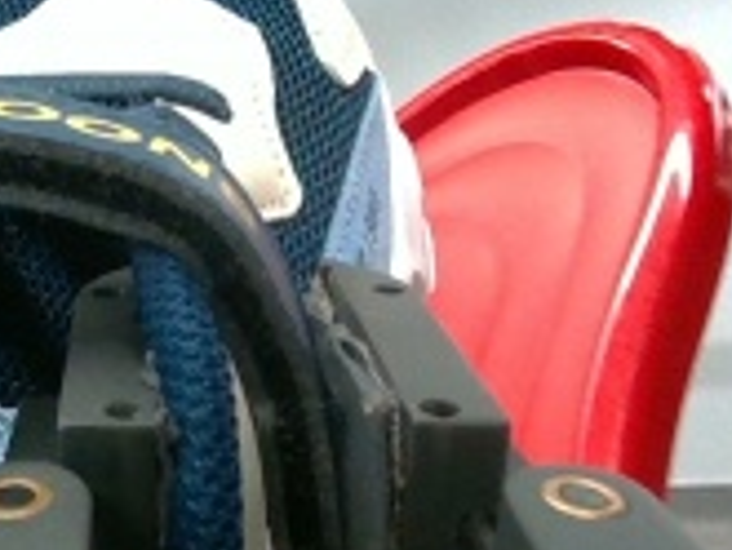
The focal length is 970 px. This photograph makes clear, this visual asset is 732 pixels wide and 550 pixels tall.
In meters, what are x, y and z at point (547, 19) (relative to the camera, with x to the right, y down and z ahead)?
(0.271, -0.396, 1.593)

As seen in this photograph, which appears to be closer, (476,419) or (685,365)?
(476,419)

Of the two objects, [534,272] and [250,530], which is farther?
[534,272]

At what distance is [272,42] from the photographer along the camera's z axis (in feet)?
0.488

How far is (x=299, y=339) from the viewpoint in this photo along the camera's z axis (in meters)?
0.091

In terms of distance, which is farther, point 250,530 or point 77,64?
point 77,64

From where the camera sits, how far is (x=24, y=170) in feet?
0.262

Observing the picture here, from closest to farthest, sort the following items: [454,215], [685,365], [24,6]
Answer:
[24,6]
[685,365]
[454,215]

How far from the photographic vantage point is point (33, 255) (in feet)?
0.372

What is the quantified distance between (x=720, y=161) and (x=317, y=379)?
18.1 cm

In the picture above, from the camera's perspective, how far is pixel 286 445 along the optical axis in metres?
0.092

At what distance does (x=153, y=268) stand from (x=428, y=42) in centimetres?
162.9

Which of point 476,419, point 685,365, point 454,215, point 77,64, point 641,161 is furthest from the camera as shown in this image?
point 454,215

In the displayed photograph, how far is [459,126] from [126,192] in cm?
24.5

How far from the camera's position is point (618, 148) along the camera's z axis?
0.266 metres

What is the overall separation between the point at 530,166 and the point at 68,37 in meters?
0.173

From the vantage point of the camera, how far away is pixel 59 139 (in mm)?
79

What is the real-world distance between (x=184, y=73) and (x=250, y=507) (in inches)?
2.66

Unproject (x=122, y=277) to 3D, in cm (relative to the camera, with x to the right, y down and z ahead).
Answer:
(-2.7, 0.0, 10.4)

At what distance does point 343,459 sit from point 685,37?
1.565m

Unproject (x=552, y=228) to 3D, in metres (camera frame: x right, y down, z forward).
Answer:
(0.046, -0.012, 0.266)

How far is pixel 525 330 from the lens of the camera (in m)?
0.249

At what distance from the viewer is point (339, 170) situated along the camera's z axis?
0.472 ft
